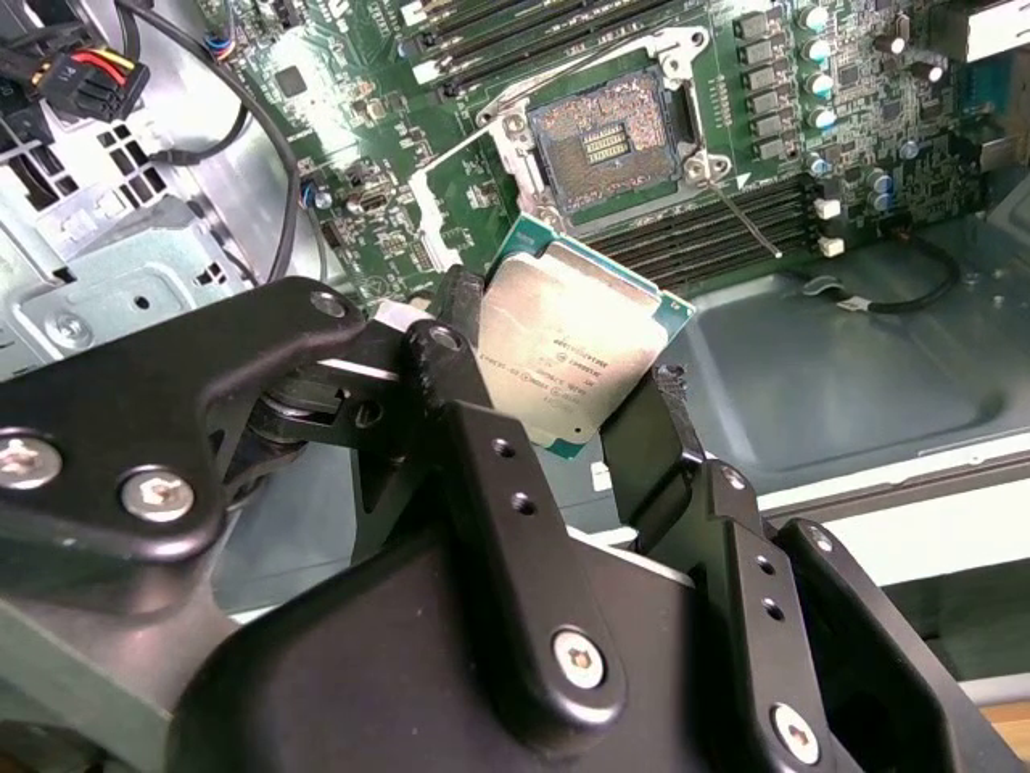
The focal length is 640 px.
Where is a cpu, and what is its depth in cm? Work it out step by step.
Pixel: (567, 345)
Edges: (481, 299), (634, 386)
Size in pixels = √((634 − 481)² + (386 − 299)²) = 176 px
True size ≈ 4.1 cm
Distance from the camera = focal length × true size / size in pixels = 640 × 4.1 / 176 = 14.9 cm
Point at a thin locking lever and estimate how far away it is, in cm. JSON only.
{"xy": [752, 229], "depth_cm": 30.8}
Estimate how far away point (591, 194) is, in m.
0.299
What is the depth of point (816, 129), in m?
0.281
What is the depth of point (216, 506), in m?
0.065
